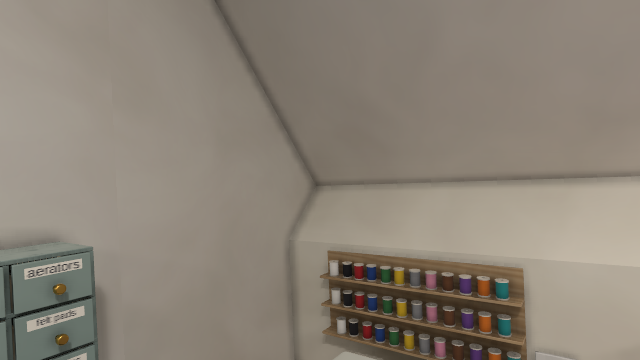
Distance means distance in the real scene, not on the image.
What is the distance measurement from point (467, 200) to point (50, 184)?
104.7cm

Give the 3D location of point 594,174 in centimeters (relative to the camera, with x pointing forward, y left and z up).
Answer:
(97.2, -71.1, 1.4)

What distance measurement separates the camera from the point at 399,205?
1.224 meters

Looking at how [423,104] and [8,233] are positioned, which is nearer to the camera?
[8,233]

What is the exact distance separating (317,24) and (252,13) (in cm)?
20.9

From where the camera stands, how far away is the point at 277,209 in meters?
1.311

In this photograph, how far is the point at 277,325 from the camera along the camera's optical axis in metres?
1.292

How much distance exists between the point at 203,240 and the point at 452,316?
0.705m

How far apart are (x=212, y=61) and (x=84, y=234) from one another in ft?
1.915

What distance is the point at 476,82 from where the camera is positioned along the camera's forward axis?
944 mm

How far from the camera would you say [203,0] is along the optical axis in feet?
3.558

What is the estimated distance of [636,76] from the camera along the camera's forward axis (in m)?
0.789

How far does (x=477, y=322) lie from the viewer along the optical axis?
3.216 ft

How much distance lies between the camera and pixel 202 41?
107.7 centimetres

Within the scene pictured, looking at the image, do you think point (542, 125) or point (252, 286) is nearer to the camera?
point (542, 125)

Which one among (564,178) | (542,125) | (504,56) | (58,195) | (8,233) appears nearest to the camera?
(8,233)

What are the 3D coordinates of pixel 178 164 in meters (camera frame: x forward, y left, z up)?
(1.001, 0.377, 0.041)

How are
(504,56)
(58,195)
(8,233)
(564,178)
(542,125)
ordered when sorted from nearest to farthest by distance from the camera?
(8,233), (58,195), (504,56), (542,125), (564,178)

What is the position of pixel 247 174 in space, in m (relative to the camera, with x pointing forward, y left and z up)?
(1.202, 0.232, 0.018)

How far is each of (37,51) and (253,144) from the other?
60.7 cm

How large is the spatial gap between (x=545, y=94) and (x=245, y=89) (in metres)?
0.842

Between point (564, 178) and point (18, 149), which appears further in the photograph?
point (564, 178)

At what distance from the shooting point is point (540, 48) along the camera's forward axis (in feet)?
2.727
